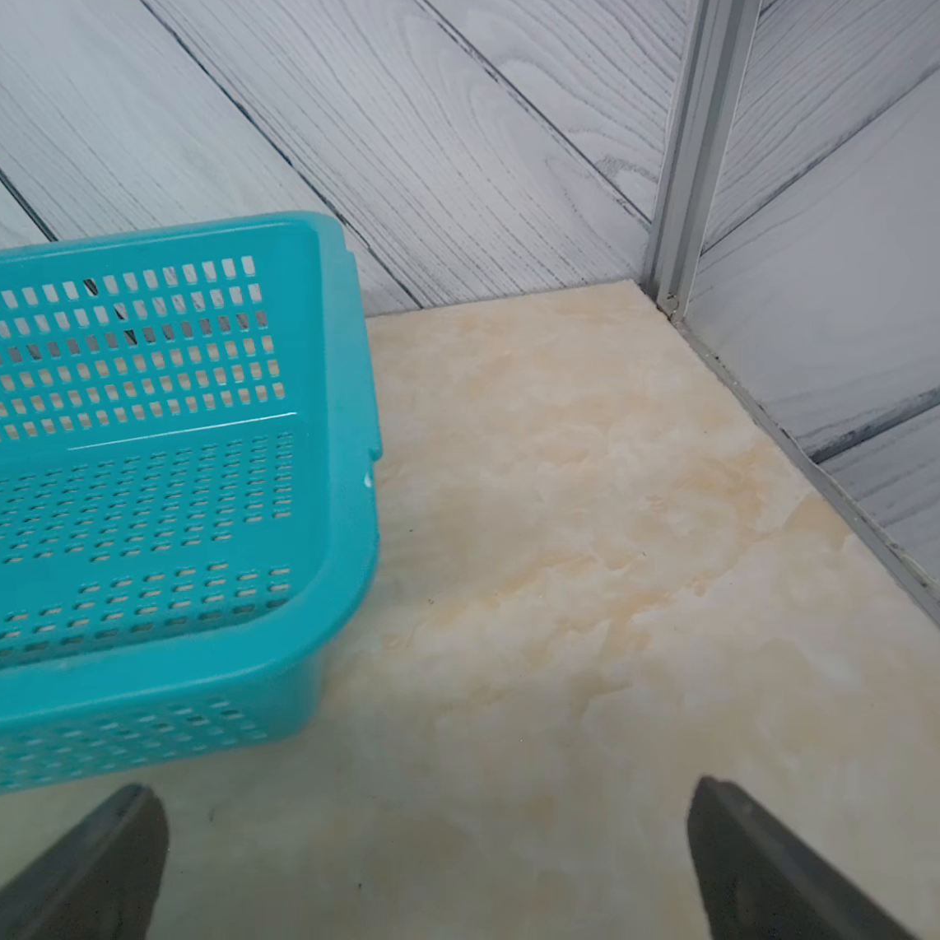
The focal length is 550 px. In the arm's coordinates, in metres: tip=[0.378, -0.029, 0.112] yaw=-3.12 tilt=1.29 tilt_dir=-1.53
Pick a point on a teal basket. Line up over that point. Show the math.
Teal basket: pixel (14, 533)
Going straight down, the gripper lands at: (456, 932)
Error right in the picture ≈ -0.226 m
Error up in the picture ≈ 0.157 m
Picture right, in the arm's axes = (cos(yaw), sin(yaw)) = (cos(-3.12), sin(-3.12)) = (-1.000, -0.022)
Picture up, in the arm's axes = (-sin(yaw), cos(yaw)) = (0.022, -1.000)
Move = error right × picture right + error up × picture up = -0.226 × (-1.000, -0.022) + 0.157 × (0.022, -1.000) = (0.229, -0.152) m
Target = tip + move = (0.378, -0.029) + (0.229, -0.152) = (0.607, -0.181) m
Length of the move = √(0.229² + (-0.152)²) = 0.275 m
Lined up to begin with (within 0.02 m)? 0.275 ≥ 0.02, so no
